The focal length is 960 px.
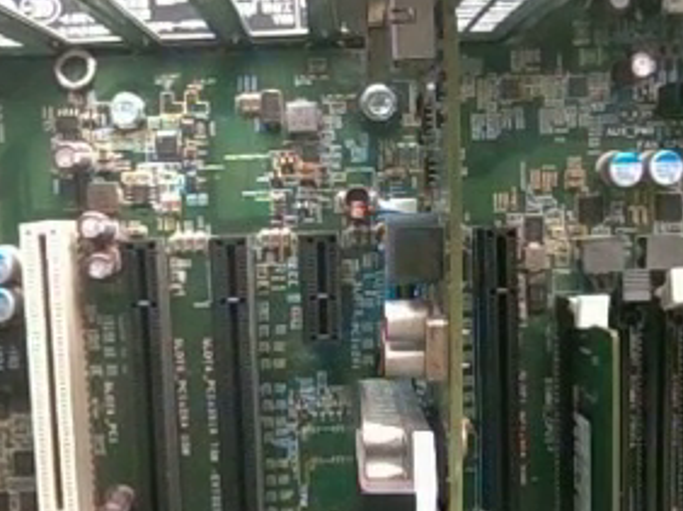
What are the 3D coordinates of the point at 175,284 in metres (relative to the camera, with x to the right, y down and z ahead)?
(-0.039, 0.007, 0.225)

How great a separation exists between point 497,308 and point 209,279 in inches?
2.66

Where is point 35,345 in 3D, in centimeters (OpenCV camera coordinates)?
(-6.8, 2.0, 21.4)

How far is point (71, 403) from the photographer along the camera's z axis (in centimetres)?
21.5

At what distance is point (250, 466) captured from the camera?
0.23 metres

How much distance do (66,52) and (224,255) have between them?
5.8 centimetres

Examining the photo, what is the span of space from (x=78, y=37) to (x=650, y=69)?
0.411 feet

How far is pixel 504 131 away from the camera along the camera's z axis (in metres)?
0.22

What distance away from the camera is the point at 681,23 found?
0.720 feet

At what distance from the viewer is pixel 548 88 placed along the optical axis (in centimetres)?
22.3

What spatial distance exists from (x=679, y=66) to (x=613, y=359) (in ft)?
0.24

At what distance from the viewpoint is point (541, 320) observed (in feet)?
0.74

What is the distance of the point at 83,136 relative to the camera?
0.22 meters

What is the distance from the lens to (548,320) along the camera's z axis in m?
0.23

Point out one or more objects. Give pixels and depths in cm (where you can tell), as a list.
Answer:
- motherboard (233, 161): 22.3 cm
- gpu (400, 478)
